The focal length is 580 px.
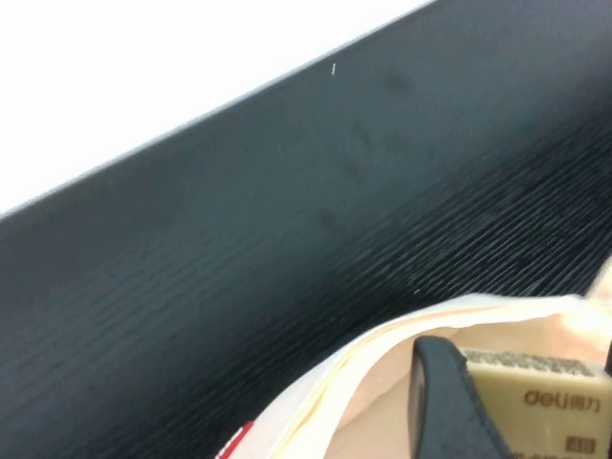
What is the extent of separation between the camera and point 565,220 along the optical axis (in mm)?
381

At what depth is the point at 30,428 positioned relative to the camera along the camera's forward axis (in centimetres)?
27.5

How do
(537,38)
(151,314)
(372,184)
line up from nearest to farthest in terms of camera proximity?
(151,314) → (372,184) → (537,38)

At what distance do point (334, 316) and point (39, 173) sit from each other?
0.180 m

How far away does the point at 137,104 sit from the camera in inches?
13.57

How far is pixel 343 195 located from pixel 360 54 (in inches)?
4.43

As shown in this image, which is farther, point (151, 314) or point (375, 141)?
point (375, 141)

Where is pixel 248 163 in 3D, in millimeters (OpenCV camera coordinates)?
(-33, -46, 354)

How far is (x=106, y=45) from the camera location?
0.358 metres

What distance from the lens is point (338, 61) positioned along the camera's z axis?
39.8 cm

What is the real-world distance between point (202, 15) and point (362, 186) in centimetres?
15.4

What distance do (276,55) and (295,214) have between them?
0.367ft

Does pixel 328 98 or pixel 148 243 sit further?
pixel 328 98

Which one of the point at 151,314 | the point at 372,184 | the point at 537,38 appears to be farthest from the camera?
the point at 537,38

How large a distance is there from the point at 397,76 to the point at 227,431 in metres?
0.259

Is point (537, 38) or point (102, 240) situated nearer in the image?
point (102, 240)

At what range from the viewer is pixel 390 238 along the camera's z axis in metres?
0.352

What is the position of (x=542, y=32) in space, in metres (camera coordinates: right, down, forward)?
(0.183, -0.156, 0.444)

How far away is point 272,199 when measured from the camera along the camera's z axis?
0.347 metres

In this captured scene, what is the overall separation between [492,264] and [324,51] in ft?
0.595

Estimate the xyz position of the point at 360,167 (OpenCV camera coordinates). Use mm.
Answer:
(37, -44, 368)

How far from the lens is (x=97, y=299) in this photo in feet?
0.998

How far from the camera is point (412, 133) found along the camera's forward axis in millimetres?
386
